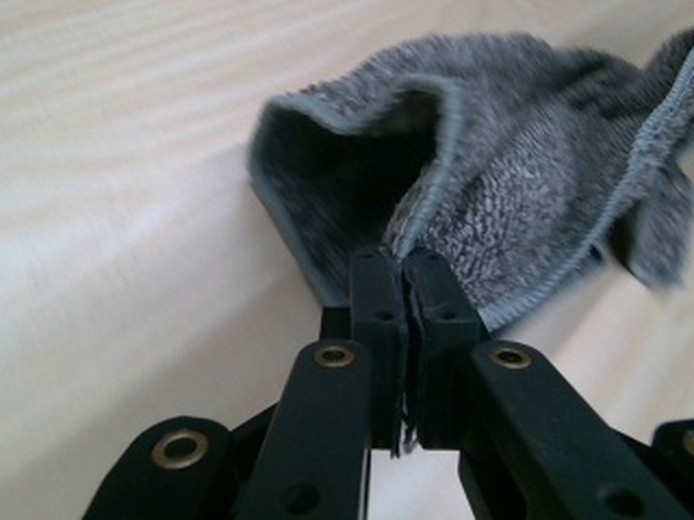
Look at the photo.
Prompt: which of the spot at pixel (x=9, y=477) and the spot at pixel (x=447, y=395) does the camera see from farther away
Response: spot at pixel (x=9, y=477)

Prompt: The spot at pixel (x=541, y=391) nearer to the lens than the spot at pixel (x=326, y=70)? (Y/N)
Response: Y

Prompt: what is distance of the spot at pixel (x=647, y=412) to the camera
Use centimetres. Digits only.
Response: 18.9

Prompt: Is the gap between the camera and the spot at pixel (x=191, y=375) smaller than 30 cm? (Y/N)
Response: Y

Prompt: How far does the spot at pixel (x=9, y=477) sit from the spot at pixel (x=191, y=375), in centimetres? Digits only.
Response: 4.8

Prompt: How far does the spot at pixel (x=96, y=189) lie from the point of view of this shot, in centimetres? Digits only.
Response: 15.4

